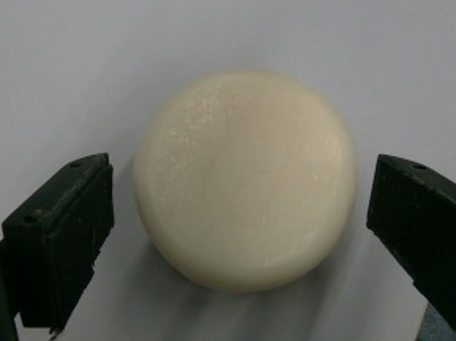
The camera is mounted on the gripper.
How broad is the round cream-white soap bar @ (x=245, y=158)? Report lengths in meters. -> 0.06 m
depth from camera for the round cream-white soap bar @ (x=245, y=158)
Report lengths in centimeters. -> 10 cm
